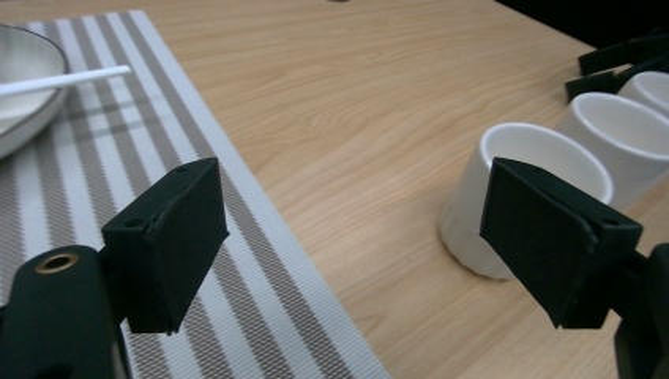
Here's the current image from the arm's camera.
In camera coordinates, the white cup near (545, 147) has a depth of 18.7 cm.
